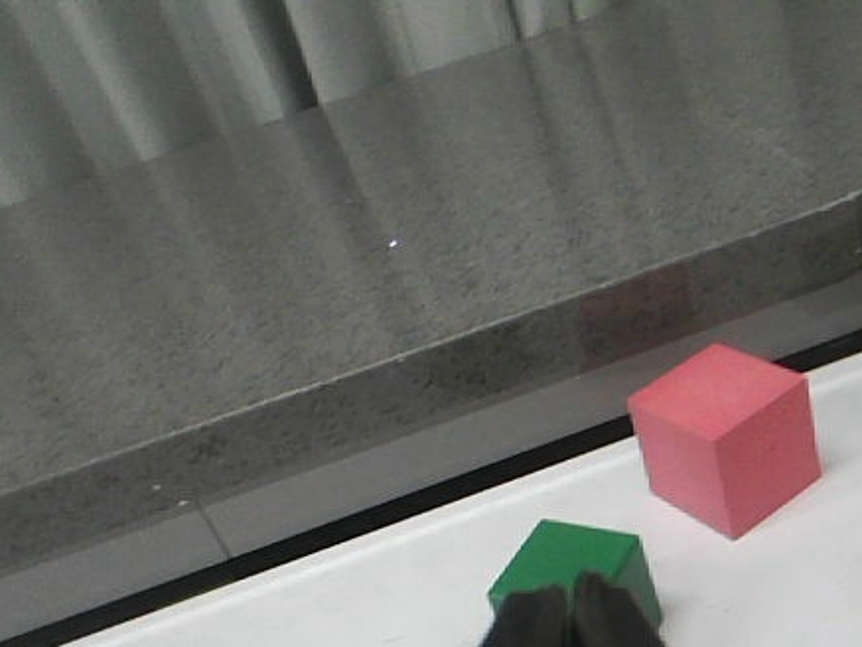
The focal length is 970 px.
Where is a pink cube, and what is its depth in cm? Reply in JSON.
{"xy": [724, 423], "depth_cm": 42.6}
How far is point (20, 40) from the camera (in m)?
0.922
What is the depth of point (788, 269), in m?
0.504
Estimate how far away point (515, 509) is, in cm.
50.9
